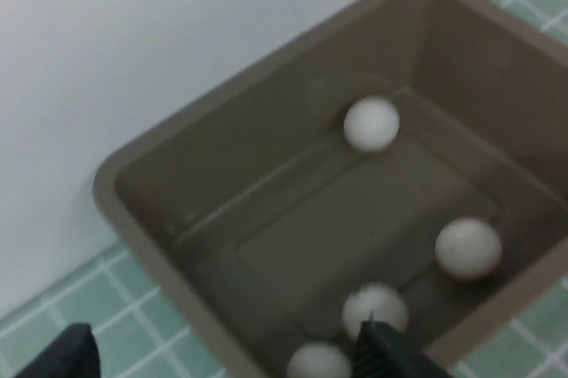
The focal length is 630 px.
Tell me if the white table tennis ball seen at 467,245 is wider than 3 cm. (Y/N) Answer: Y.
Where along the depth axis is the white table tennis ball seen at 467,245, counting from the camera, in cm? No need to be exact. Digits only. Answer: 43
